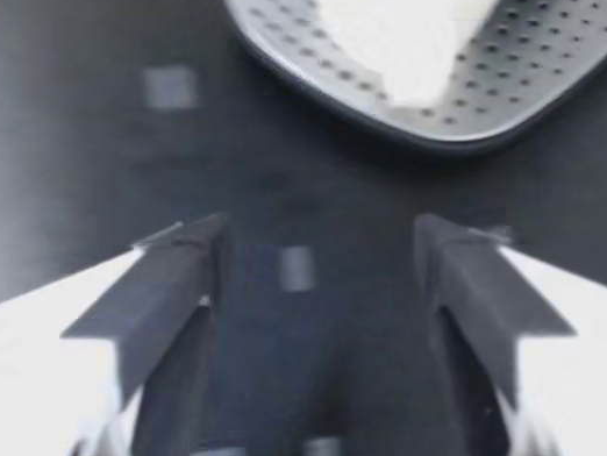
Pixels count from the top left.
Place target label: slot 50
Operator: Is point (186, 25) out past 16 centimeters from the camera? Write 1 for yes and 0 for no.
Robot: 1
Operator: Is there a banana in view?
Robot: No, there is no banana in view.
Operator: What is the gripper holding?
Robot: Nothing.
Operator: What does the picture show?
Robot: Two gripper fingers with dark tips are above a dark surface, near a grey perforated container with something white in it.
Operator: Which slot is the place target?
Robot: Slot 50.
